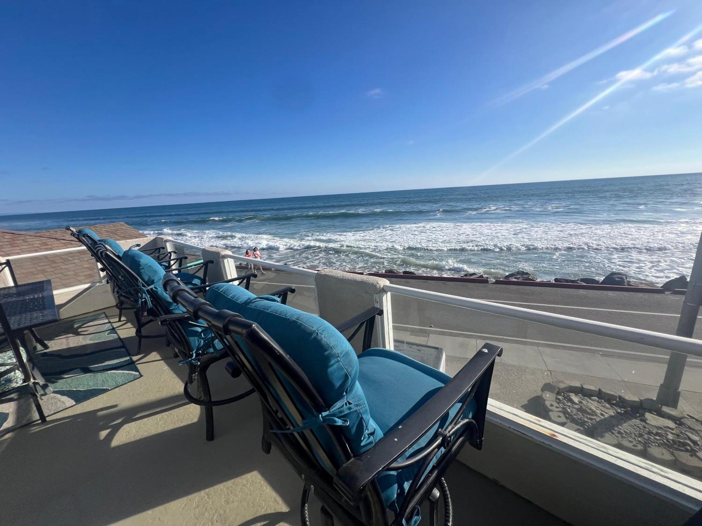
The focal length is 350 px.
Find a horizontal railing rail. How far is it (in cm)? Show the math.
Position in the image: (271, 264)
Opposite edges: (223, 255), (316, 273)
Apparent span = √((316 - 223)² + (273 - 255)²) = 95 px
Physical span ≈ 52.1 cm
Depth = focal length · physical span / apparent span = 350 · 52.1 / 95 = 191.9 cm
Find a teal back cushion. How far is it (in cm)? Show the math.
Position in the image: (309, 357)
Opposite edges: (229, 283), (381, 436)
Apparent span = √((381 - 229)² + (436 - 283)²) = 216 px
Physical span ≈ 43.8 cm
Depth = focal length · physical span / apparent span = 350 · 43.8 / 216 = 71.0 cm
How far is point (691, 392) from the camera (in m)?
0.960
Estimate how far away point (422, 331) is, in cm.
151.4
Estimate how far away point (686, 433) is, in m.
0.994
